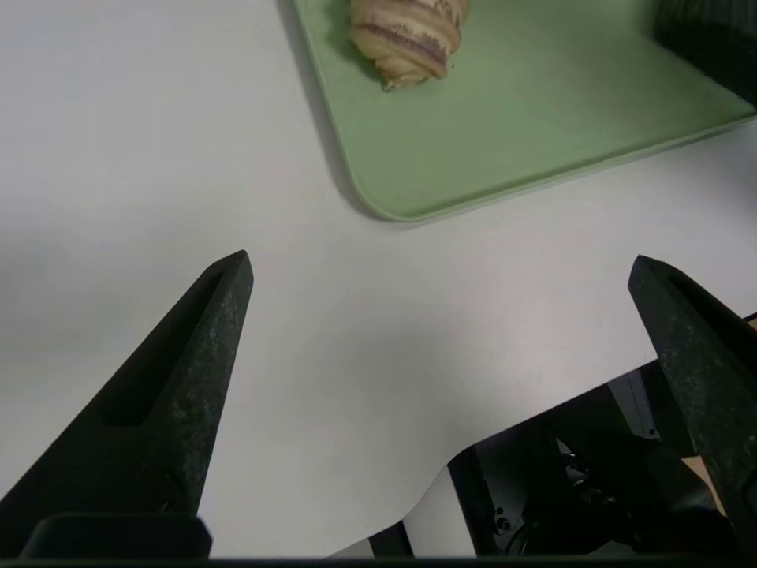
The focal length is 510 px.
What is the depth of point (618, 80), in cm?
35.3
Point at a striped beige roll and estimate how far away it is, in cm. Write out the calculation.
Location: (403, 32)
Opposite edges: (355, 44), (459, 44)
Size in pixels = 459 - 355 = 104 px
Physical size ~ 5.8 cm
Depth = focal length * physical size / size in pixels = 510 * 5.8 / 104 = 28.4 cm
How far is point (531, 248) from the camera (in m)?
0.33
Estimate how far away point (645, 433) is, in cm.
48.7
